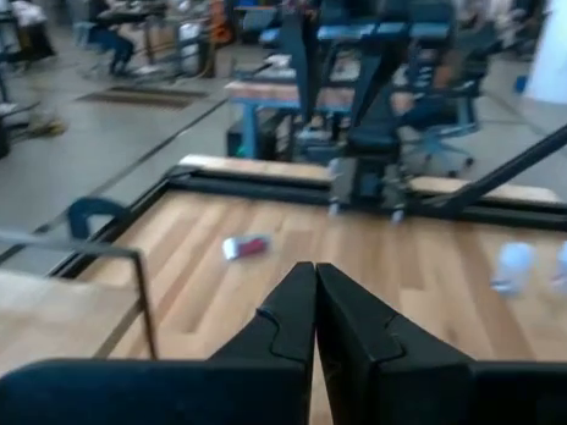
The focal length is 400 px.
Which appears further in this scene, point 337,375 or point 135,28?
point 135,28

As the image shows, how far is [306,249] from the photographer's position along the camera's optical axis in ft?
1.90

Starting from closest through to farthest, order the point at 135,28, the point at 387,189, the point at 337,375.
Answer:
the point at 337,375 < the point at 387,189 < the point at 135,28

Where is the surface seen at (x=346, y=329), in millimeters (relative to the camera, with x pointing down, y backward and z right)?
(22, -74, 12)

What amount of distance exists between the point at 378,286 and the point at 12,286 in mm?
391

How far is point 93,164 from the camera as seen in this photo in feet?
10.06

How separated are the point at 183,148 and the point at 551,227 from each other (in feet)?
10.16

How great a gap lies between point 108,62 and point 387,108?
5.79m

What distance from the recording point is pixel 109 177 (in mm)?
2857

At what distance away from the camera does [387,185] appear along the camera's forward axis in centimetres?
68.1

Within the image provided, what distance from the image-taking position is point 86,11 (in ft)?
16.83

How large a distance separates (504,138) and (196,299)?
3.60 meters

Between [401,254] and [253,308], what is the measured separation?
0.773ft

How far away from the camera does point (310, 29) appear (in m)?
0.36

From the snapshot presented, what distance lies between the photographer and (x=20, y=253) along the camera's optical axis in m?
2.04

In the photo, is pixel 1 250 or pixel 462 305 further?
pixel 1 250

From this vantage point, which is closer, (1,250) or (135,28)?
(1,250)

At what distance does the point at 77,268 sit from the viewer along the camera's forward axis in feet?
1.69

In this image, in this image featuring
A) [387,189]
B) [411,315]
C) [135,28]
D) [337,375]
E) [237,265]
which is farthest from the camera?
[135,28]

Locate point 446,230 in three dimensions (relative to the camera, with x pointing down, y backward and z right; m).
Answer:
(0.029, -0.636, 0.263)

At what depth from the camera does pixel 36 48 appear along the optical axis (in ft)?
16.03

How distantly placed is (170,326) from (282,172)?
43.9cm

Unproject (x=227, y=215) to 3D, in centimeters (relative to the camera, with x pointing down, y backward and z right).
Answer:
(0.5, -66.3, -9.3)
